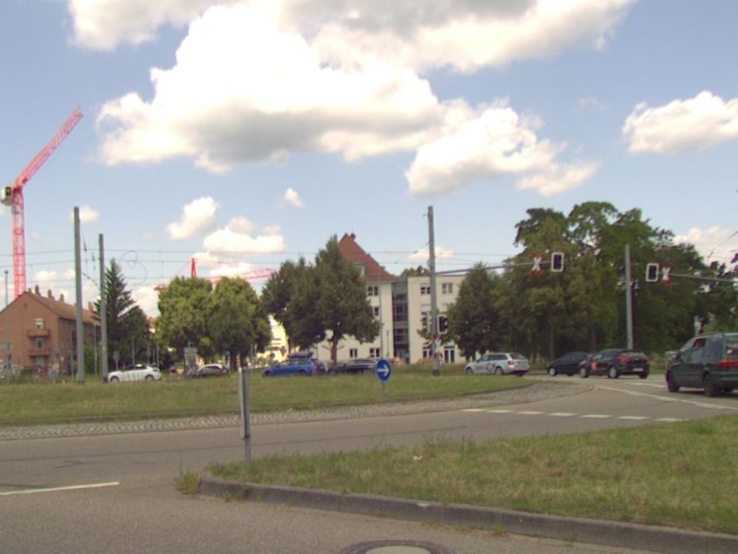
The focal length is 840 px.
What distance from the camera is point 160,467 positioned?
34.0 feet

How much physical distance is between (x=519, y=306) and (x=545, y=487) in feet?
202

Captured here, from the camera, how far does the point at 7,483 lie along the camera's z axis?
9.33m

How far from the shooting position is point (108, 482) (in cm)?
925

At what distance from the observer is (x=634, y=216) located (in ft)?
240

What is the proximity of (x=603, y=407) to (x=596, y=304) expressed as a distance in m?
50.7

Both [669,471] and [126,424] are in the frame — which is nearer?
[669,471]

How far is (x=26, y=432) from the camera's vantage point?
15013mm

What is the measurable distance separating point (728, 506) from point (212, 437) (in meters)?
9.67

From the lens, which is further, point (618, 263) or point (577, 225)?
point (618, 263)

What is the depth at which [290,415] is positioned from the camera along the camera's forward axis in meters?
18.1

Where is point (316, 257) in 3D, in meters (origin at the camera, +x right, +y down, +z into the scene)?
(-4.93, -1.64, 77.47)

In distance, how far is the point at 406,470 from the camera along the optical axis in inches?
328

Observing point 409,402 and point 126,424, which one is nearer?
point 126,424

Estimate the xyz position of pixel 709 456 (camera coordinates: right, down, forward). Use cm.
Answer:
(326, 170, 857)

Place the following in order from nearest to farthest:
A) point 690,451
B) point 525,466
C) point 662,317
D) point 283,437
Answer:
point 525,466
point 690,451
point 283,437
point 662,317

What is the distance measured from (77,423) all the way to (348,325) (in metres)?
57.7

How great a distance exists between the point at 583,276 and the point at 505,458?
193ft

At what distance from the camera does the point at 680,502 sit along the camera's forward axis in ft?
21.0

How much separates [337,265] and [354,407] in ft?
187

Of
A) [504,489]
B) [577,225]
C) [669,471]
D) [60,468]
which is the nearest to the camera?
[504,489]

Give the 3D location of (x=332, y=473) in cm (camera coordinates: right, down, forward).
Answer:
(-37, 189, 825)

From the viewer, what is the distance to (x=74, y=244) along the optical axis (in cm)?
3970
